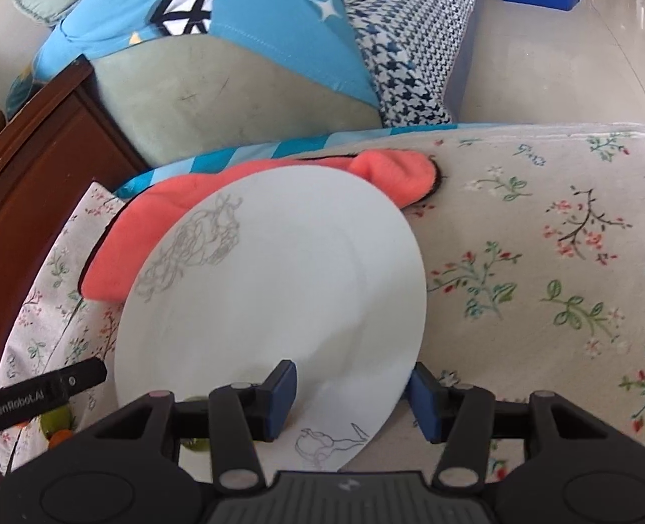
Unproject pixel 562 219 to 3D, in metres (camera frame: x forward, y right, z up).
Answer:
(0.182, 0.137, 0.027)

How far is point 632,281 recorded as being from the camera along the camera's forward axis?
144 mm

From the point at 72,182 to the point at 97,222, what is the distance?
6.5cm

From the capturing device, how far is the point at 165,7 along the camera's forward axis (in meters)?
0.248

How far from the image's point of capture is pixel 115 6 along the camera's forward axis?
0.255m

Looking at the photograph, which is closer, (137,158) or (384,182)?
(384,182)

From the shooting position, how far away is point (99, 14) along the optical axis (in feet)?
0.871

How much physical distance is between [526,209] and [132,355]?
24.3cm

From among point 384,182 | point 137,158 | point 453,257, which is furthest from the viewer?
point 137,158

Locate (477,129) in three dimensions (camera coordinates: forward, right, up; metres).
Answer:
(0.250, 0.115, 0.101)

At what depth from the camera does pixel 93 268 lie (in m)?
0.273

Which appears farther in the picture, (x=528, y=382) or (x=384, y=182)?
(x=384, y=182)

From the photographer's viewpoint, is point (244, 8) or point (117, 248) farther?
point (117, 248)

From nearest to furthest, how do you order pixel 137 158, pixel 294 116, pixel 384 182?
pixel 384 182, pixel 294 116, pixel 137 158

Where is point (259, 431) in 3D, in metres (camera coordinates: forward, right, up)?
(0.089, -0.017, -0.043)

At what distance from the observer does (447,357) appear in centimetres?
16.4

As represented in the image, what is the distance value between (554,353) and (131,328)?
0.227 meters

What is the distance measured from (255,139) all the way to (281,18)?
0.143 metres

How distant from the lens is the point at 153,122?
0.387m

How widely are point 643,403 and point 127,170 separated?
0.544 meters

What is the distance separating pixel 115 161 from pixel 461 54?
71.0 centimetres

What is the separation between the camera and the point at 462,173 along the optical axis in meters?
0.229

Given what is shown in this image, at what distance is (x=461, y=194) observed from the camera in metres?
0.218
